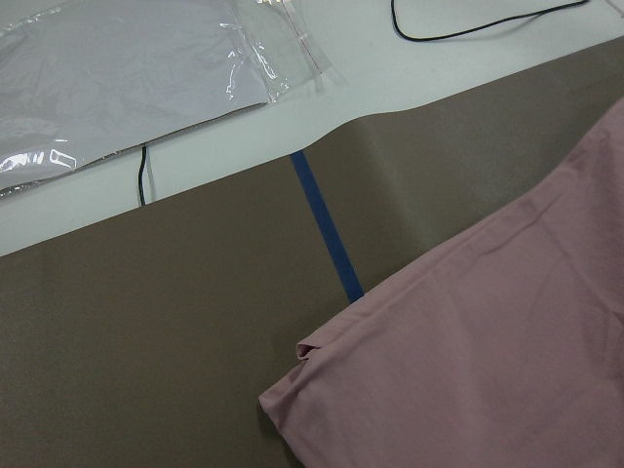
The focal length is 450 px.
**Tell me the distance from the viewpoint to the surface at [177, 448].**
Its depth is about 9.8 inches.

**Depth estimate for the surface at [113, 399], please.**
The camera is 10.5 inches from the surface at [113, 399].

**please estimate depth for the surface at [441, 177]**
12.2 inches from the camera.

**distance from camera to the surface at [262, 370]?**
Somewhere near 10.4 inches.

